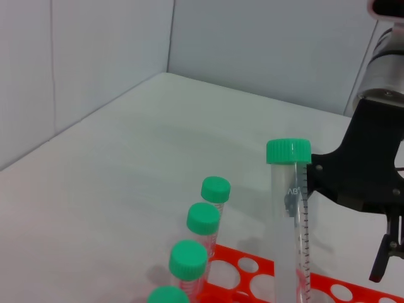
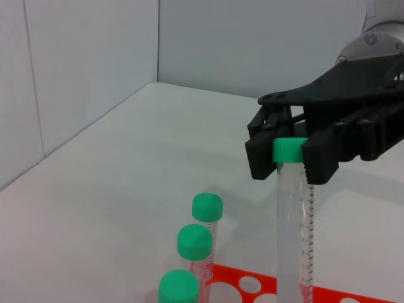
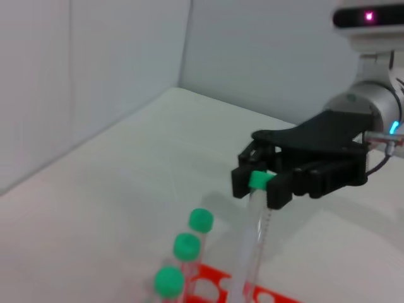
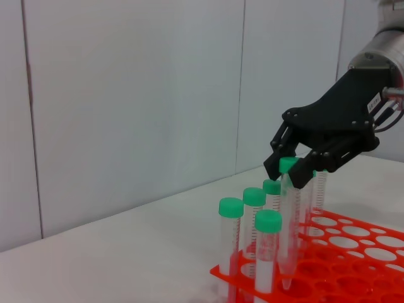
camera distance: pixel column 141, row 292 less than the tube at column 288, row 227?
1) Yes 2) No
2
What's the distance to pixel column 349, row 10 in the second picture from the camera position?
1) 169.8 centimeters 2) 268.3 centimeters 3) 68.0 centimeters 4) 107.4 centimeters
3
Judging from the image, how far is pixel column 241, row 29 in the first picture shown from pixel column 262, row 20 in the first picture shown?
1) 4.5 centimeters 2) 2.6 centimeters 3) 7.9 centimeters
1
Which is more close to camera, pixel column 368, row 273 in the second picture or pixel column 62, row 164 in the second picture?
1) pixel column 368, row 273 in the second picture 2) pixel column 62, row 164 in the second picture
1
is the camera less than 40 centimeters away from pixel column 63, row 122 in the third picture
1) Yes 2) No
2
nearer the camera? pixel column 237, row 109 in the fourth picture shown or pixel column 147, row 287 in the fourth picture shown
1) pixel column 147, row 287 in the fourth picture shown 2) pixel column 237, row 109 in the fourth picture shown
1
